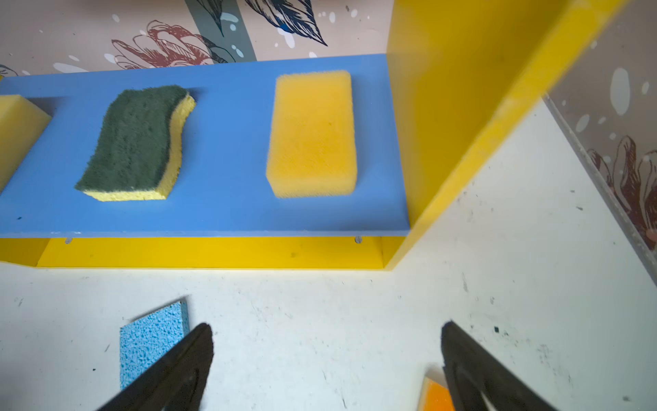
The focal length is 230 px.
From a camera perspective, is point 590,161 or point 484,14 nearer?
point 484,14

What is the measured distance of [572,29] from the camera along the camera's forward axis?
55 mm

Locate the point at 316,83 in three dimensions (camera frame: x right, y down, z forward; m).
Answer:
(-0.009, -0.101, 0.209)

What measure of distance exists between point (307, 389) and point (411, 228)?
0.213 m

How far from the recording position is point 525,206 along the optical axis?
32.7cm

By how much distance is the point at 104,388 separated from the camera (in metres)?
0.270

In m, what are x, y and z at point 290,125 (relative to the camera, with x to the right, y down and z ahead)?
(-0.031, -0.060, 0.191)

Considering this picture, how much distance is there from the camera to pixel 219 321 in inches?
11.48

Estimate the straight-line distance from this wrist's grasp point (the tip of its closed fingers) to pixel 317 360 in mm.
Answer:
209

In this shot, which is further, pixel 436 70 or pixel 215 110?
pixel 215 110

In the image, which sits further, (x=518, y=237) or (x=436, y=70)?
(x=518, y=237)

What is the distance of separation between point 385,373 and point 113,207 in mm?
312

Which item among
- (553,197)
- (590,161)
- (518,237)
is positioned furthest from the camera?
(590,161)

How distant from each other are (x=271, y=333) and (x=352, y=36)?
481 mm

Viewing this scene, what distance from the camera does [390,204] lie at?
0.603 ft

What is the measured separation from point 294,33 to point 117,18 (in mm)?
301

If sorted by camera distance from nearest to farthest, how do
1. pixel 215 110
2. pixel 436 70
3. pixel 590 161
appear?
pixel 436 70 < pixel 215 110 < pixel 590 161

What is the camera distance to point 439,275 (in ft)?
0.974

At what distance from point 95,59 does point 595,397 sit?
876mm

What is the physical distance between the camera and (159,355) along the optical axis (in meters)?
0.267

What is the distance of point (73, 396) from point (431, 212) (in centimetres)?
43.3

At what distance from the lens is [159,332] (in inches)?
10.96

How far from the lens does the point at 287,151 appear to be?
180 mm

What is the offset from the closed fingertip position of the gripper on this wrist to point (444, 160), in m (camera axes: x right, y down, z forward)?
(0.058, -0.071, 0.020)

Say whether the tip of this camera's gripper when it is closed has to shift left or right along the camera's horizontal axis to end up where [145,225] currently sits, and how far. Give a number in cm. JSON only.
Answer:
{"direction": "left", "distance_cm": 15.4}

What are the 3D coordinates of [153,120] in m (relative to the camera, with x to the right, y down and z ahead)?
(-0.160, -0.071, 0.211)

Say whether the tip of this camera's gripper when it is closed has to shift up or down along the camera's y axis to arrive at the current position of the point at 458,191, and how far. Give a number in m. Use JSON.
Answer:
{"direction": "up", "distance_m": 0.056}
